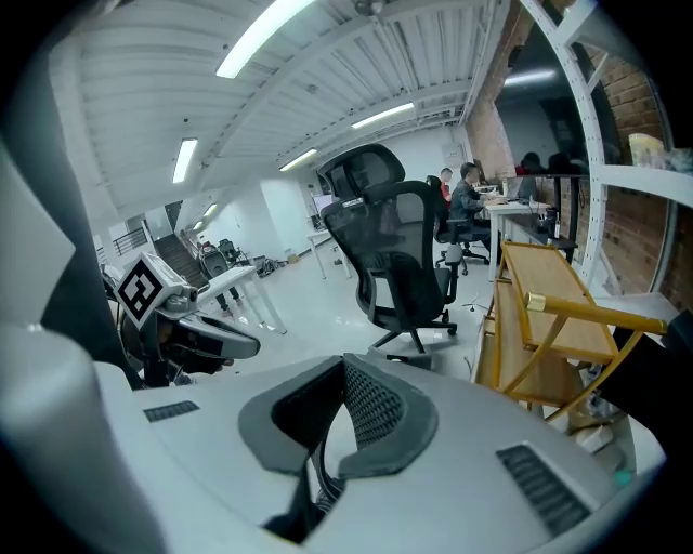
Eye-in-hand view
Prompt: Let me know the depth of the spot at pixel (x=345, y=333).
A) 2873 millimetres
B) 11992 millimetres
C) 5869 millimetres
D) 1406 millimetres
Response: D

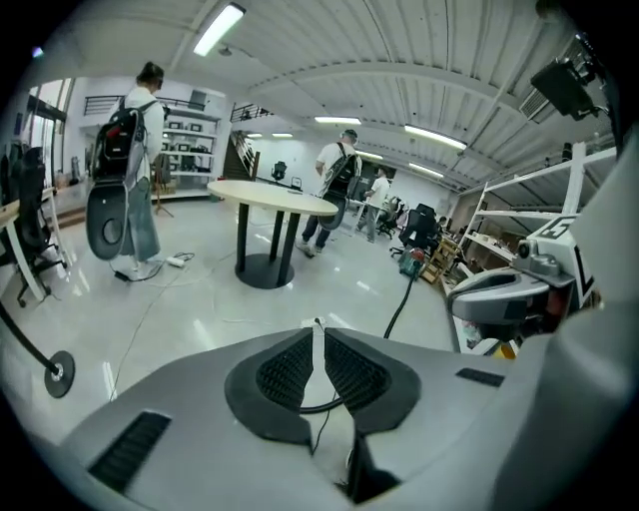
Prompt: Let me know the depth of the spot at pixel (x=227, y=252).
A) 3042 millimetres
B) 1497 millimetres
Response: B

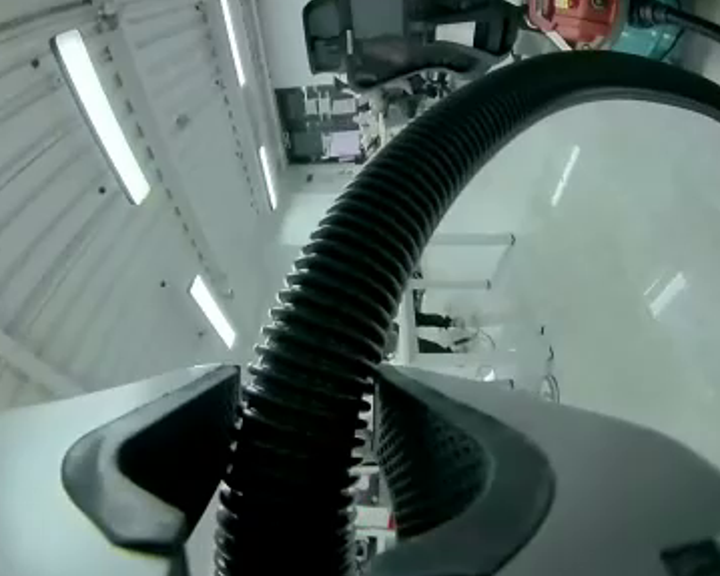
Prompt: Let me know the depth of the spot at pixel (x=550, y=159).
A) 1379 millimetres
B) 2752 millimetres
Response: A

